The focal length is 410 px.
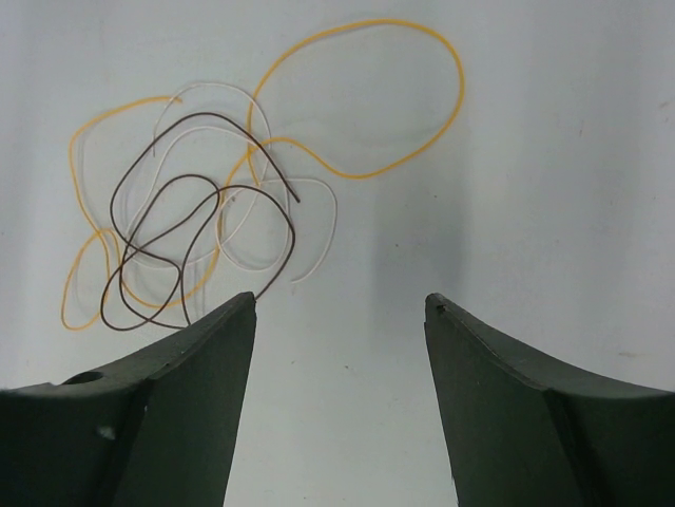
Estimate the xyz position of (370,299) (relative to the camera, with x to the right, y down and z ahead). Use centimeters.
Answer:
(1.9, 2.8, 27.4)

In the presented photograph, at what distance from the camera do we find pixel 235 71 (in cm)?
30.4

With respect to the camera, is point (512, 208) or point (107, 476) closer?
point (107, 476)

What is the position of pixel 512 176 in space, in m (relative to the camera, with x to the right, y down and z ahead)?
(0.101, -0.047, 0.245)

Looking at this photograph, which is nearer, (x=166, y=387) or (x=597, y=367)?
(x=166, y=387)

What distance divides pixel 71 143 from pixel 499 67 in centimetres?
34.9

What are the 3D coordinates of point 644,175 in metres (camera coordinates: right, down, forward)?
(0.166, -0.044, 0.223)

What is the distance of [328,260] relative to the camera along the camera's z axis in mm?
283

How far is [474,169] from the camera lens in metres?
0.252

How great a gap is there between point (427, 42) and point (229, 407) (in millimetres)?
244

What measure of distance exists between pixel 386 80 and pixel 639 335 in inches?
8.36

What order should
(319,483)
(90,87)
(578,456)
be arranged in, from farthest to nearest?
(90,87) > (319,483) > (578,456)

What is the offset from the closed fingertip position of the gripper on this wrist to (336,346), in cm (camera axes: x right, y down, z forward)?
(-0.2, 4.5, 13.2)

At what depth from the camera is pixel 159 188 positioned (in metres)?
0.327

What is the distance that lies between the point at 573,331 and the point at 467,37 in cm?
18.7

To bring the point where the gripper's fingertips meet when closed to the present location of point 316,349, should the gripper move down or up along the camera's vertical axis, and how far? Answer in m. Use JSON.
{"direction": "down", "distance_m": 0.047}

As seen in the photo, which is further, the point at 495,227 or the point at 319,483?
the point at 319,483

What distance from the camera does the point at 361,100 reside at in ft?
0.898

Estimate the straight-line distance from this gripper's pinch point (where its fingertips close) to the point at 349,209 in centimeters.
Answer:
13.7

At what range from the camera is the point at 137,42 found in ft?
1.094

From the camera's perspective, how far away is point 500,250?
24.7 centimetres

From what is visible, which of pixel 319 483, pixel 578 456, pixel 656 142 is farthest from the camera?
pixel 319 483

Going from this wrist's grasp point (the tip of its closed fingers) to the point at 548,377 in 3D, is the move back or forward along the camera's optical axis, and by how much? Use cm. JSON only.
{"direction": "back", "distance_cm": 7.4}

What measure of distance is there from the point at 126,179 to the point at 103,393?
32.2 centimetres

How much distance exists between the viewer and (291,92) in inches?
11.42

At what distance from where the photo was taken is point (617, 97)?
0.743 feet

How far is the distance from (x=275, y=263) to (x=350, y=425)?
12.3 cm
